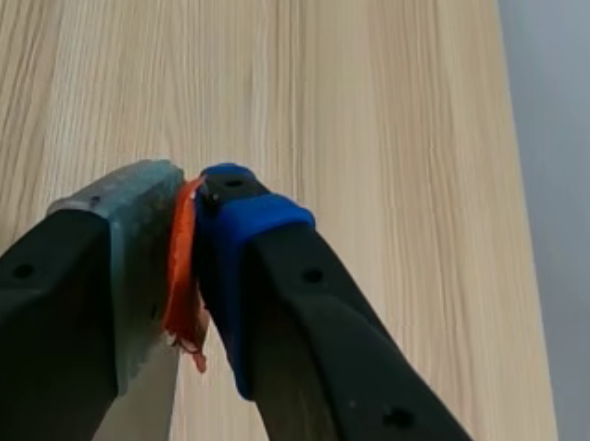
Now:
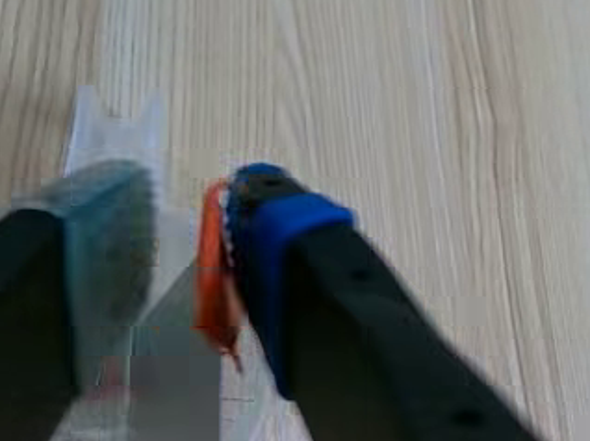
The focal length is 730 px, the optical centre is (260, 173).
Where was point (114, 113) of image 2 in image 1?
hidden
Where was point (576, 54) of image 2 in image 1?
[363, 226]
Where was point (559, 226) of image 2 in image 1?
hidden
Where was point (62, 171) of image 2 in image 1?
hidden
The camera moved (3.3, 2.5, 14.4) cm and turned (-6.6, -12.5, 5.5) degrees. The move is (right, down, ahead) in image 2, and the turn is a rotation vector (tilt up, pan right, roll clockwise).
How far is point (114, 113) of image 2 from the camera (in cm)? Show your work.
In image 1: hidden, so can't triangulate
Estimated depth ≈ 30.4 cm
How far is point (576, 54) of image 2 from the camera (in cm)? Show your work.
In image 1: (363, 226)
Lens distortion: small
With the camera's turn undone = (363, 226) rotated by (6.6, 12.5, -5.5) degrees = (534, 124)
Parallax in y = 124 - 54 = 70 px
Pixels from centre = 124 - 173 = -49 px
Depth = (focal length * move down - pixels from centre * move ahead) / parallax = (730 * 2.5 - (-49) * 14.4) / 70 = (1825 - (-705.6)) / 70 = 2530.6 / 70 = 36.2 cm
